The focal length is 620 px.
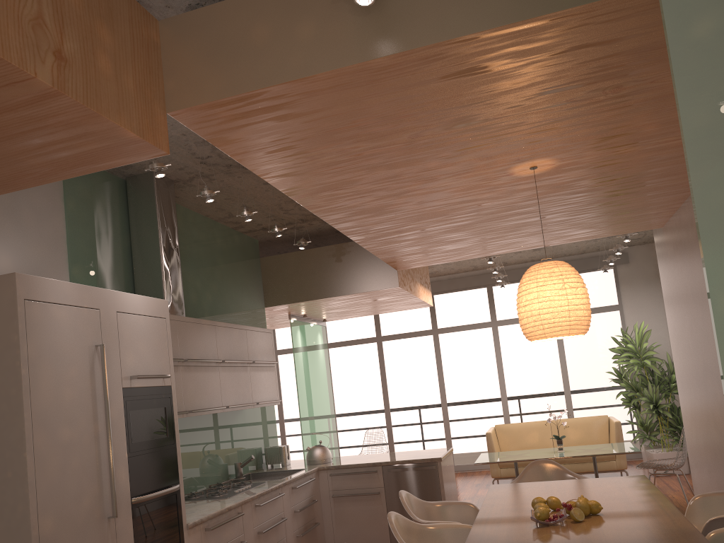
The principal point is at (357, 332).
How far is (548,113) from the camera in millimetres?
2966

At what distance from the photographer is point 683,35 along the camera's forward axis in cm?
103

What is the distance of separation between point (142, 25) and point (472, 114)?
1.46 metres

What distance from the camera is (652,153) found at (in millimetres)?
3709

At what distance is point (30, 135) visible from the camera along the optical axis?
223 centimetres

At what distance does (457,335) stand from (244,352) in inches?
233

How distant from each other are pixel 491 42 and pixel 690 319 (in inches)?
156

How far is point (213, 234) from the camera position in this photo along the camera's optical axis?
6.10 meters

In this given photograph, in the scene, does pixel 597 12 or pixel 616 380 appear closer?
pixel 597 12

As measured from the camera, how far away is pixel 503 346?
10570 mm

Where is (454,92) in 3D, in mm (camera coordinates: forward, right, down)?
(2637, 410, -1014)

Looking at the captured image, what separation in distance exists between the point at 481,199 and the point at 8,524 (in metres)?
3.34

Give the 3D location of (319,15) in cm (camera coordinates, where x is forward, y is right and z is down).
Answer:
(237, -14, -120)

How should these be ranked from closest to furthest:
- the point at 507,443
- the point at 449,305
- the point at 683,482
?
1. the point at 683,482
2. the point at 507,443
3. the point at 449,305

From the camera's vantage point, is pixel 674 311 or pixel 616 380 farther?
pixel 616 380

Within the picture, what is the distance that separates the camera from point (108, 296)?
337 cm

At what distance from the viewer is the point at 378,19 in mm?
2306

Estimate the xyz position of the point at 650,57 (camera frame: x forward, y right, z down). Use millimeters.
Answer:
(2526, 1188, -1111)

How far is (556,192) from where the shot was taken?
14.2 ft

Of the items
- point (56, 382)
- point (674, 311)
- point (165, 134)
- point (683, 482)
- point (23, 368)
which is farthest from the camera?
point (683, 482)

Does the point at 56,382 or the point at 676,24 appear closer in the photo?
the point at 676,24

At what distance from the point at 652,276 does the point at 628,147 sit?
7160 mm

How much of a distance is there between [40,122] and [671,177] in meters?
3.88
